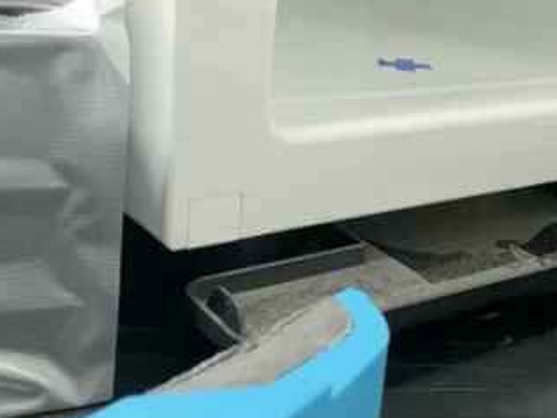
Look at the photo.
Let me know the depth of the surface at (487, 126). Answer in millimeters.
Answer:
298 millimeters.
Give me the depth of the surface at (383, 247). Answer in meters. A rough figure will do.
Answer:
0.31 meters.
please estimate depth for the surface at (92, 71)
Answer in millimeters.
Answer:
198 millimeters.
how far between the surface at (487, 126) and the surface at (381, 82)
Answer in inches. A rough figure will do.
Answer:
2 inches.
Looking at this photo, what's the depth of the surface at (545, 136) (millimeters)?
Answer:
320 millimeters.
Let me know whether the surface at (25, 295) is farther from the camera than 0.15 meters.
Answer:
Yep.
